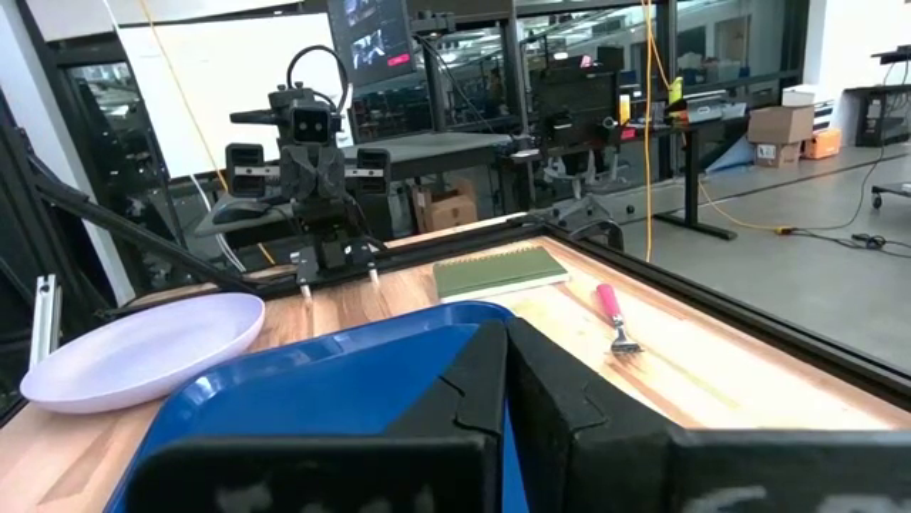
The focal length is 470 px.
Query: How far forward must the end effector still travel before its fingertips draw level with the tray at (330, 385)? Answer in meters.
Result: About 0.285 m.
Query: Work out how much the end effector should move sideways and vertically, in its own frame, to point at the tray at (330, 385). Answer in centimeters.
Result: The gripper should go 14.3 cm left and 22.5 cm down.
